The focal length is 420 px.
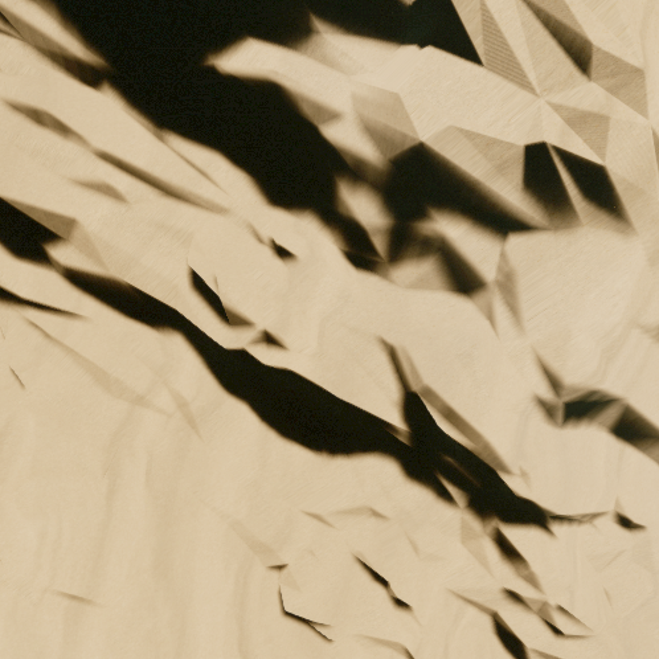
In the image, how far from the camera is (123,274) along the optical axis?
300 inches

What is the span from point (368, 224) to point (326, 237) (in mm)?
930

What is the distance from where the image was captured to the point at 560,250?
5.40 m

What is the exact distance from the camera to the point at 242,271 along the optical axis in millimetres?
6919

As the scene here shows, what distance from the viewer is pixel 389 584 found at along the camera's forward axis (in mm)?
8324

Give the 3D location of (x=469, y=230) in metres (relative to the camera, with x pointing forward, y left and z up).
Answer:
(5.69, -1.93, 1.36)

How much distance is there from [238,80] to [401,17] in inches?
90.4

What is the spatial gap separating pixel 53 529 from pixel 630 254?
10.1 m

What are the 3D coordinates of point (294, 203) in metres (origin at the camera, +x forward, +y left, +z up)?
(6.94, 0.54, 2.05)

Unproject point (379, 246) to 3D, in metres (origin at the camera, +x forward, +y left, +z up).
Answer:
(6.44, -0.78, 1.27)

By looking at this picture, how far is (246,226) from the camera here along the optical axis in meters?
7.15

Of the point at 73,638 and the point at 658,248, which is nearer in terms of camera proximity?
the point at 658,248

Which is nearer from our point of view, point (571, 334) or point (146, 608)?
point (571, 334)

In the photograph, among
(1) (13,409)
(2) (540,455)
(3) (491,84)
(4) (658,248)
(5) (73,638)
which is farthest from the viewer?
(1) (13,409)

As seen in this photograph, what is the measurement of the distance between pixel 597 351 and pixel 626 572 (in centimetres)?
495

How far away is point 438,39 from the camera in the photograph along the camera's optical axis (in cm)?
497

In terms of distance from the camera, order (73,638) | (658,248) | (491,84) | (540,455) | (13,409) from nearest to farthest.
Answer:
(491,84)
(658,248)
(540,455)
(73,638)
(13,409)

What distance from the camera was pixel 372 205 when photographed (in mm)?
6121

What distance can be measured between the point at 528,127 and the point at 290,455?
683 centimetres

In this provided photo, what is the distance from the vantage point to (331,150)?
6.09 m

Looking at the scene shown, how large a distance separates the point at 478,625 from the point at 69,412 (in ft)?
30.4

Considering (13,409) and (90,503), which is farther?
(13,409)

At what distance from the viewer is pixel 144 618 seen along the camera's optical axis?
26.5 feet
